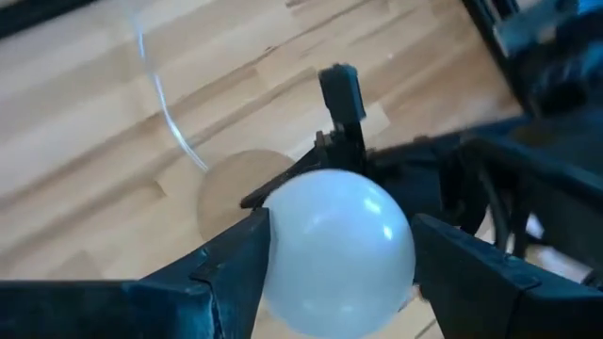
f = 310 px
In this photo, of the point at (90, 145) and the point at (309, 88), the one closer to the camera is the point at (90, 145).
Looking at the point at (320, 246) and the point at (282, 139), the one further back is the point at (282, 139).
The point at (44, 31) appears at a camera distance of 0.327 meters.
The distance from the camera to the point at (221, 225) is 0.366 meters.
